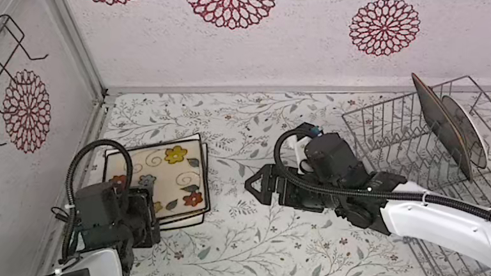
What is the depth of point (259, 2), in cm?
108.3
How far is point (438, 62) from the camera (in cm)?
122.7
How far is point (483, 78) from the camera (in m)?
1.27
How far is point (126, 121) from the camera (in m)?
1.17
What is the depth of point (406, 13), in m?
1.12
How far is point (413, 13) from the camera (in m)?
1.12
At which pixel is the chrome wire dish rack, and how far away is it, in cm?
(452, 137), 104.7 cm
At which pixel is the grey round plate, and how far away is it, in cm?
(468, 130), 91.7 cm
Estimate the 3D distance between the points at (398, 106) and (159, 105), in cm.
59.5
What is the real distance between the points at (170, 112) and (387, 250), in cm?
62.3
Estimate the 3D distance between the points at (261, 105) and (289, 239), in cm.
38.5
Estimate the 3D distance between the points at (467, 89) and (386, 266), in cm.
45.9
